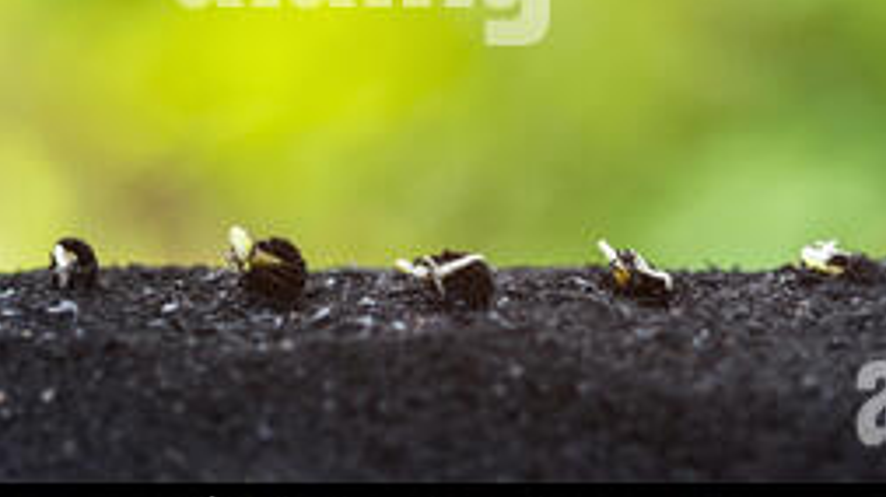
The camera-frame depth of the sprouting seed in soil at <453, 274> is 33.4 cm.
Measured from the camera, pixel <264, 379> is 29.9 cm away.
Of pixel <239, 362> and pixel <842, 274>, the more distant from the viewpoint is pixel <842, 274>.
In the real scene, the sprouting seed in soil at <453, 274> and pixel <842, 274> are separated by 5.5 cm, point to point.
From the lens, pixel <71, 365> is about 30.4 cm away.
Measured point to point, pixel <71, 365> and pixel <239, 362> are 1.8 cm apart.
